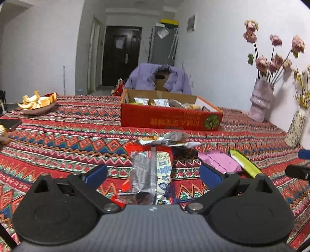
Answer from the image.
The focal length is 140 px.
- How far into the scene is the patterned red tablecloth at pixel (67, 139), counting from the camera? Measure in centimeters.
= 31.5
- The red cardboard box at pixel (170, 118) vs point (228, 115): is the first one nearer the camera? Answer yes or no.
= yes
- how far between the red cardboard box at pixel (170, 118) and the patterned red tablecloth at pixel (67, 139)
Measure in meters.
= 0.288
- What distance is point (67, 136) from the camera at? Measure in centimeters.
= 32.7
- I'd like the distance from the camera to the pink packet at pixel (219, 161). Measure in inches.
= 10.8
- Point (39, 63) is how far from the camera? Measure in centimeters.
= 201.2
